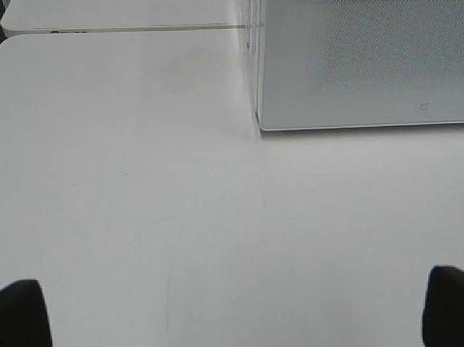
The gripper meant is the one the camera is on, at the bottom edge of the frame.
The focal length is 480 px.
[request] find the forward offset of the microwave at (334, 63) from the fingertips along the gripper's axis
Round it.
[reply] 0.37 m.
[request] In camera terms, does the TCP go up or down to point at the microwave?
[reply] Up.
[request] Side offset from my fingertips to the microwave? Round it.
[reply] Right by 0.10 m.
